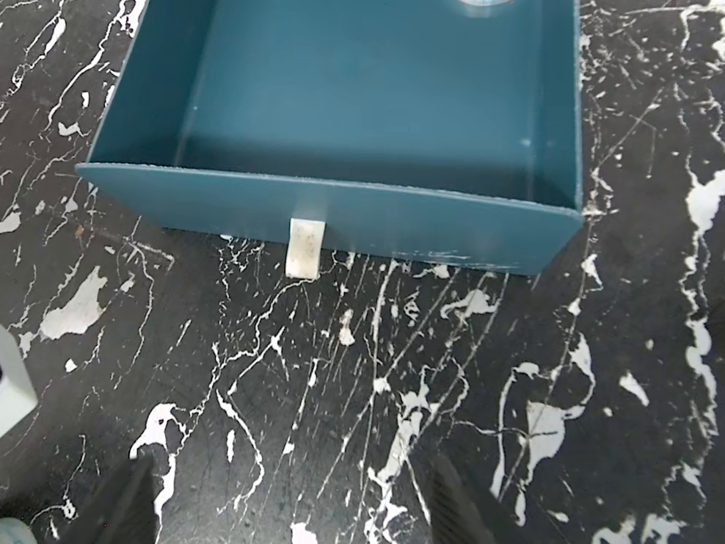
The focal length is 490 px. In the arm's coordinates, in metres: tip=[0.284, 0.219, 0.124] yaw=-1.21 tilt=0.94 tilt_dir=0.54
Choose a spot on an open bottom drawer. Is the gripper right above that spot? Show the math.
Open bottom drawer: pixel (372, 211)
Where the gripper would land: (365, 470)
Error right in the picture: about 0.013 m
Error up in the picture: about 0.077 m
Picture right, in the arm's axes = (cos(yaw), sin(yaw)) = (cos(-1.21), sin(-1.21)) = (0.353, -0.936)
Picture up, in the arm's axes = (-sin(yaw), cos(yaw)) = (0.936, 0.353)
Move = error right * picture right + error up * picture up = 0.013 * (0.353, -0.936) + 0.077 * (0.936, 0.353) = (0.077, 0.015) m
New position = tip + move = (0.284, 0.219) + (0.077, 0.015) = (0.361, 0.234) m
Distance to move = sqrt(0.077^2 + 0.015^2) = 0.078 m
Lined up (within 0.02 m)? 0.078 >= 0.02, so no
